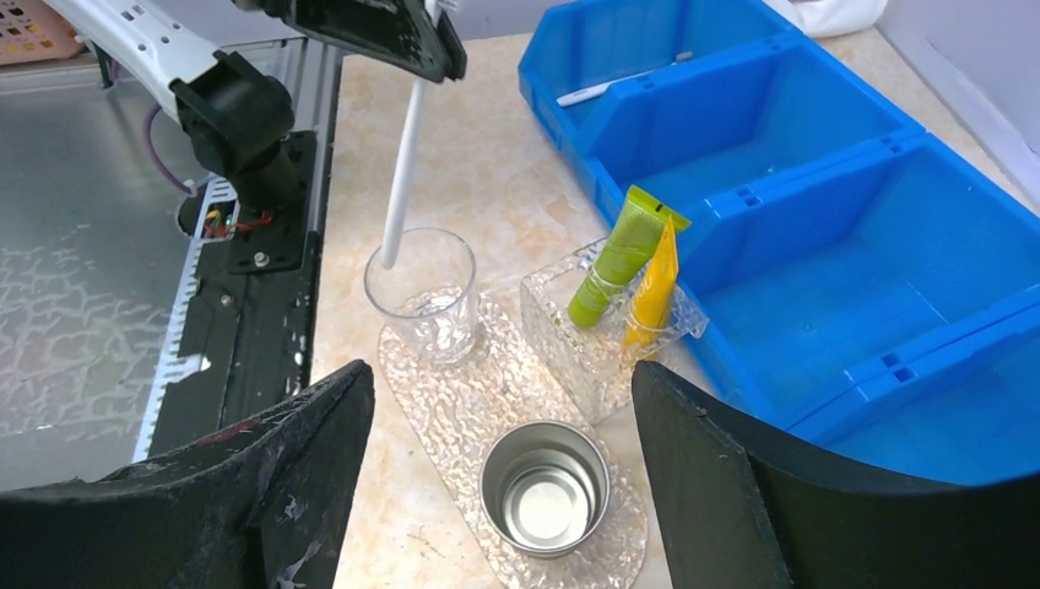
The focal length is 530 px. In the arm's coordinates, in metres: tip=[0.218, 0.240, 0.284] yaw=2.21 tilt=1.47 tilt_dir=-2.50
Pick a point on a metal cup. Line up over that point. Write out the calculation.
Metal cup: at (543, 473)
Going straight down, the gripper lands at: (518, 535)
Offset right in the picture ≈ 0.017 m
Offset up in the picture ≈ 0.036 m
Picture right, in the arm's axes = (cos(yaw), sin(yaw)) = (cos(2.21), sin(2.21)) = (-0.597, 0.803)
Picture up, in the arm's axes = (-sin(yaw), cos(yaw)) = (-0.803, -0.597)
Move = offset right × picture right + offset up × picture up = 0.017 × (-0.597, 0.803) + 0.036 × (-0.803, -0.597) = (-0.039, -0.008) m
Target = tip + move = (0.218, 0.240) + (-0.039, -0.008) = (0.179, 0.232) m
Length of the move = √((-0.039)² + (-0.008)²) = 0.040 m
Already lined up (within 0.02 m)? 0.040 ≥ 0.02, so no
